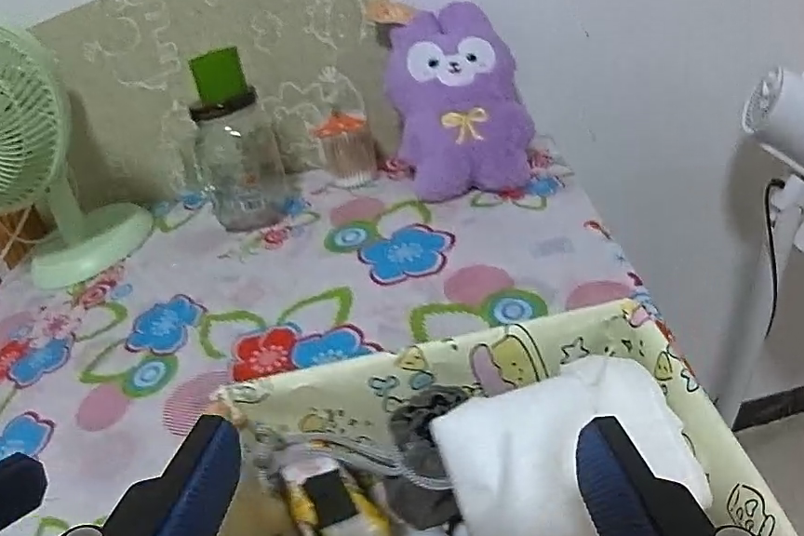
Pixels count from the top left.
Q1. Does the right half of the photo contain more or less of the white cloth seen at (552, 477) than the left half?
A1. more

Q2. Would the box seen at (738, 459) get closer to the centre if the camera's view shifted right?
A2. yes

